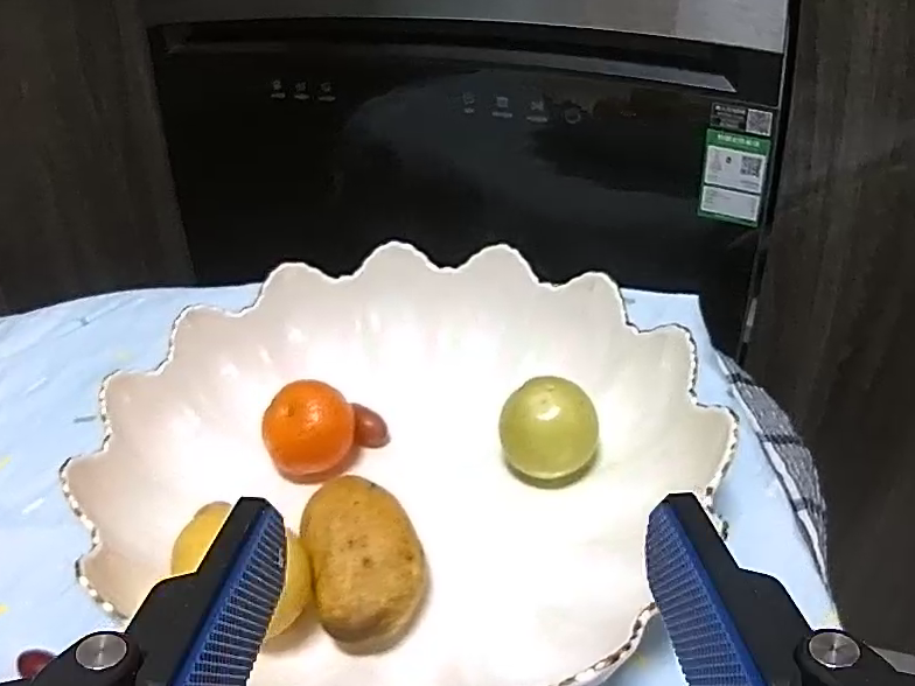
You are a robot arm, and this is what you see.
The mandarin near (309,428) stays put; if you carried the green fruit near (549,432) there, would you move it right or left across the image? Left
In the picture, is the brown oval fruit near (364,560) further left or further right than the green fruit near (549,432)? Left
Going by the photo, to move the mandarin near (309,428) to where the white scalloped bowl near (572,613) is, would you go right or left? Right
